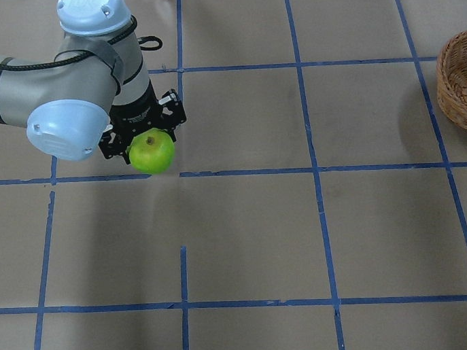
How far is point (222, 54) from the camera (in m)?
0.992
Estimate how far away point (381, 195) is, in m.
0.846
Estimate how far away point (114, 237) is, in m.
0.838
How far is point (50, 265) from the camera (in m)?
0.828
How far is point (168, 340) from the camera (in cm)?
76.5
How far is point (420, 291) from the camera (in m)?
0.774
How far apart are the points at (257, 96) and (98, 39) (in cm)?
50.3
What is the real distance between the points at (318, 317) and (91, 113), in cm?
51.5
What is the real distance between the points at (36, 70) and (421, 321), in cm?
68.9
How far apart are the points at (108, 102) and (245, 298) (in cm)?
43.2
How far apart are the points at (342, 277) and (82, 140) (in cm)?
52.8
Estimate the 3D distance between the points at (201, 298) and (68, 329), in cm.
22.4
